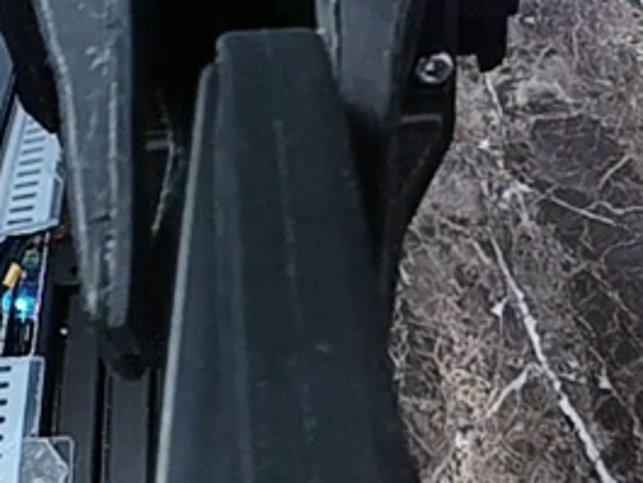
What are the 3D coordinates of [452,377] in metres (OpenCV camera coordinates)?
(0.068, 0.071, 0.425)

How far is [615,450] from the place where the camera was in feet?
1.28

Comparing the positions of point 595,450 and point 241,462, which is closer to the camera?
point 241,462

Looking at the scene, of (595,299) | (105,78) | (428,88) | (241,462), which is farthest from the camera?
(595,299)

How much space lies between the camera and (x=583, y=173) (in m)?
0.50

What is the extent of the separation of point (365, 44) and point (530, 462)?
335mm

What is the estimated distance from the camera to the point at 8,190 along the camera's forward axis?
0.53 m

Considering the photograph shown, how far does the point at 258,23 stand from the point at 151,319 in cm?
7.2

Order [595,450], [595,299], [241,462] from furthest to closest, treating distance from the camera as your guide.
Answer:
[595,299] → [595,450] → [241,462]

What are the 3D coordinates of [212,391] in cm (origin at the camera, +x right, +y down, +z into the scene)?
(-0.8, 1.1, 5.9)

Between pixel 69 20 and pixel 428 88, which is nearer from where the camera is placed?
pixel 69 20

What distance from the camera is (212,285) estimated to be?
6.6cm

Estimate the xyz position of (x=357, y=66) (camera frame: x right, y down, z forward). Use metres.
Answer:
(0.005, -0.021, 0.100)

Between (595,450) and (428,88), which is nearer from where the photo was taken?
(428,88)

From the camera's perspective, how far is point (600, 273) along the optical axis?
0.46 meters

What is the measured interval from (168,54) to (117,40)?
44 mm

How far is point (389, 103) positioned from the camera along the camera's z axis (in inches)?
3.86

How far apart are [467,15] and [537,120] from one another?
0.39 m

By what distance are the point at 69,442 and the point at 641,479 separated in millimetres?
290

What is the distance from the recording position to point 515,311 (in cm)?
44.6

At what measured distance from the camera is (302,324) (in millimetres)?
63

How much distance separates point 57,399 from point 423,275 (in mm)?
215

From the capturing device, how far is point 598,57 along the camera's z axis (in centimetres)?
56.5
